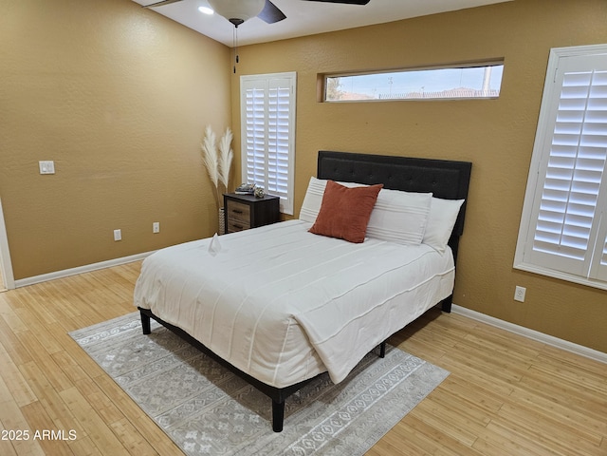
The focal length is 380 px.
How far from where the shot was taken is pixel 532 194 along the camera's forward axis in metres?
2.89

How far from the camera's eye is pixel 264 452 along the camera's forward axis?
188 centimetres

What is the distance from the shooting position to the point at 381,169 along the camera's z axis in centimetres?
365

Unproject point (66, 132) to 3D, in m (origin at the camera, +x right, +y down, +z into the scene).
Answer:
(-2.32, -0.94, 3.72)

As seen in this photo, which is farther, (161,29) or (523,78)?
(161,29)

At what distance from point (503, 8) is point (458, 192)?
1418mm

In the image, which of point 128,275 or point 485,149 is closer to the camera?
point 485,149

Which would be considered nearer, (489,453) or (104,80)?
(489,453)

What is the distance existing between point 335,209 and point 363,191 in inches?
11.4

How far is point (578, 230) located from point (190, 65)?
428 cm

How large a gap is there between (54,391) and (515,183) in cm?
349

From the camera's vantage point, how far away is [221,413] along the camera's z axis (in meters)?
2.14

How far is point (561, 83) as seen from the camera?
2.67m

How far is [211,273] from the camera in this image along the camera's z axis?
7.76 feet

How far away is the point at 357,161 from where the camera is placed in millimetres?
3844

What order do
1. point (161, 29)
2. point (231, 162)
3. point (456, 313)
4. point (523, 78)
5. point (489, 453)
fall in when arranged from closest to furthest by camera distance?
point (489, 453) → point (523, 78) → point (456, 313) → point (161, 29) → point (231, 162)

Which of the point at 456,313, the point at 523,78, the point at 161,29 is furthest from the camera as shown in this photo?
the point at 161,29

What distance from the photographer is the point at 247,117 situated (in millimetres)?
4953

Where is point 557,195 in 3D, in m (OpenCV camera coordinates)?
(1.86, -0.24, 2.78)

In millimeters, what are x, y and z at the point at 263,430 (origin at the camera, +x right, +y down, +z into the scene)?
(-215, 1079, 2023)

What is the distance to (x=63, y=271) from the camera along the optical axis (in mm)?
3941

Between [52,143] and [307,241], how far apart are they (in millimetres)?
2670

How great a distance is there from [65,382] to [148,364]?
0.48 m
